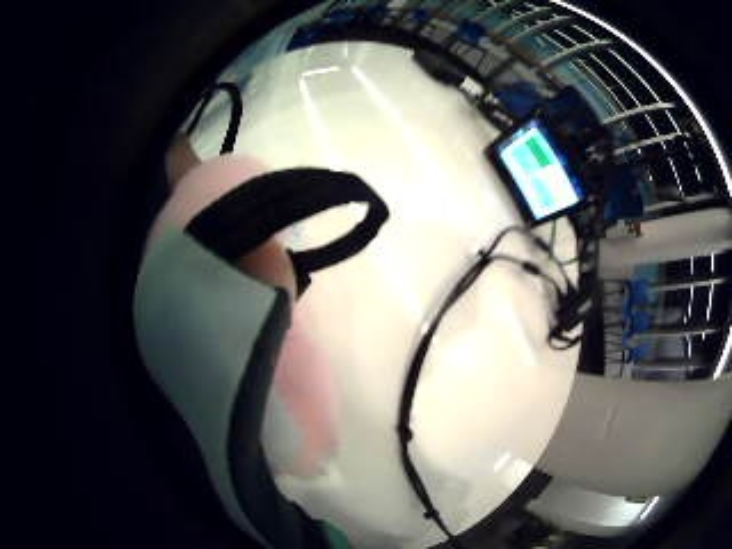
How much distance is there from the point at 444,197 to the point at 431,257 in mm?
68

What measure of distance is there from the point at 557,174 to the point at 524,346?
217 millimetres

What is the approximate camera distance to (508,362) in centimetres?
19.1

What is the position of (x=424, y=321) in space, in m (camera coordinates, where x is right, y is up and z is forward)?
(-0.004, -0.036, 0.151)

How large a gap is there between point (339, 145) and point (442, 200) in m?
0.12

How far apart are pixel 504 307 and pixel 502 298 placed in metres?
0.01

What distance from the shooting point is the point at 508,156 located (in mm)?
204

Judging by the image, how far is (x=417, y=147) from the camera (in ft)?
0.58

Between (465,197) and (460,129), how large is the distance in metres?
0.14

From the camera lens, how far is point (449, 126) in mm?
212

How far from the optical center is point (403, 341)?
140mm

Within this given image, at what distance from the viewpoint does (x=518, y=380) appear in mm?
194

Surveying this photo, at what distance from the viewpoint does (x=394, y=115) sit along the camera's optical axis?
0.17 meters

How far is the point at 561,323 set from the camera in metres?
0.22

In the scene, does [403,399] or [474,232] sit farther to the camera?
[474,232]

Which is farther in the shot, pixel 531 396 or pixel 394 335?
pixel 531 396

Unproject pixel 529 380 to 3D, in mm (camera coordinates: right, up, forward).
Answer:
(135, -140, 203)

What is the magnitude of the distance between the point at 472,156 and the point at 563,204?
137 millimetres

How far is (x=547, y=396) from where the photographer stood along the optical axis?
21.9 centimetres

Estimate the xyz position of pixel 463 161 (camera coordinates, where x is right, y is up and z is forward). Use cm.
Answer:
(4.3, 14.7, 20.7)
